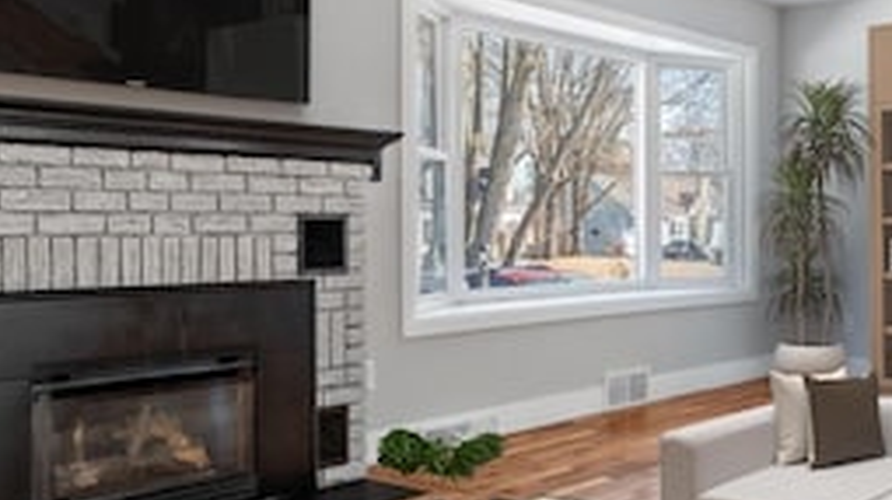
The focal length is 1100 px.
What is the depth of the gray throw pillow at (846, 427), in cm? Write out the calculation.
Endpoints: (846, 375), (846, 465)
Actual span ≈ 30.1 cm
Span in pixels = 465 − 375 = 90 px
Depth = focal length × actual span ÷ span in pixels = 1100 × 30.1 ÷ 90 = 367.9 cm
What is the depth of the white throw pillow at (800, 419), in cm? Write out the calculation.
Endpoints: (801, 373), (801, 464)
Actual span ≈ 30.7 cm
Span in pixels = 464 − 373 = 91 px
Depth = focal length × actual span ÷ span in pixels = 1100 × 30.7 ÷ 91 = 371.1 cm
